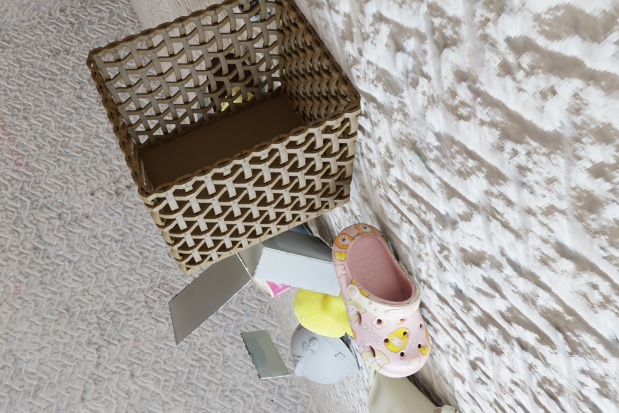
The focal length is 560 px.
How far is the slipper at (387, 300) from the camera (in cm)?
67.8
